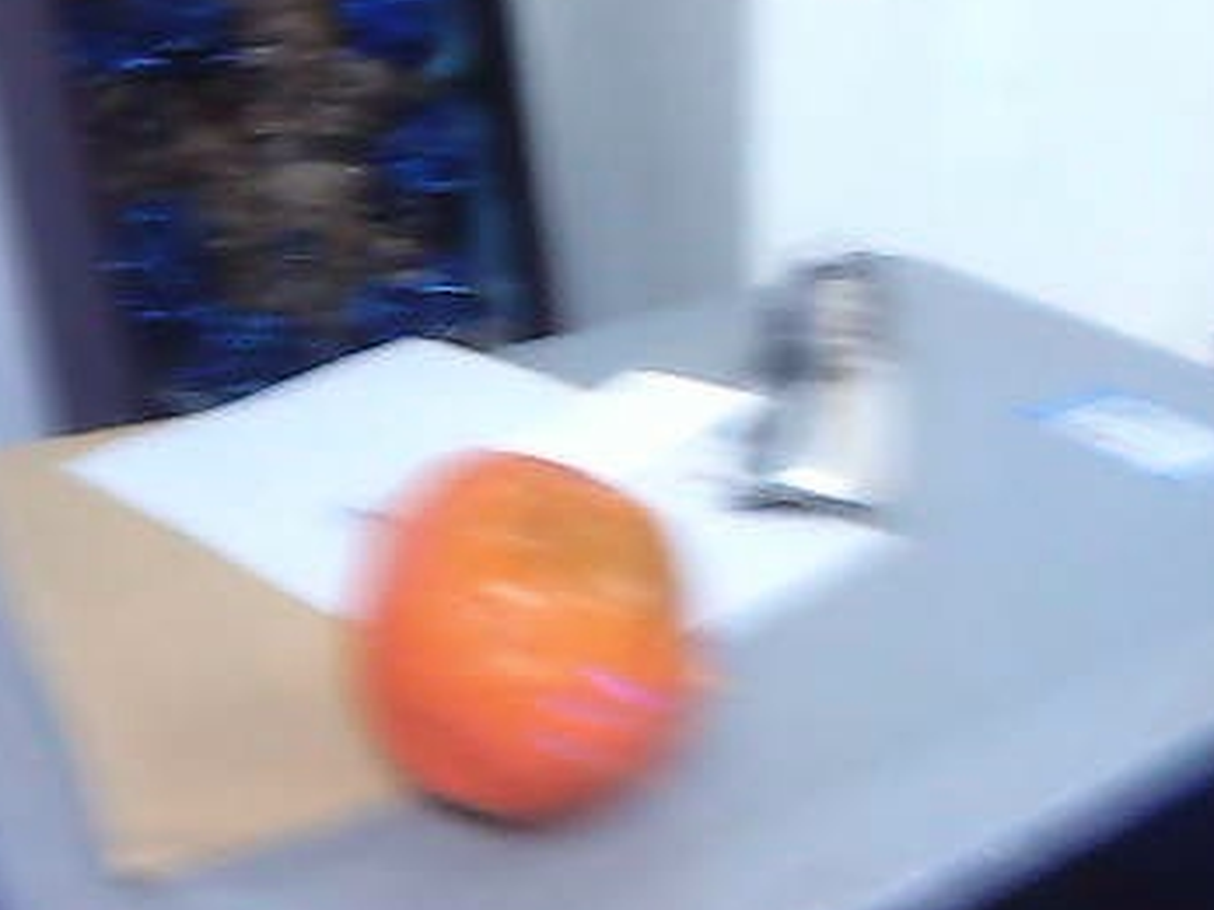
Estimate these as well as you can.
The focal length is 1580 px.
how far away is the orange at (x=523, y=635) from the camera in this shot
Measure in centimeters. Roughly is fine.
The z-distance from the camera to the orange at (x=523, y=635) is 31 cm.
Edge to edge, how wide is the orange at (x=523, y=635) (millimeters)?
To fit around the orange at (x=523, y=635), the fingers should spread 76 mm.
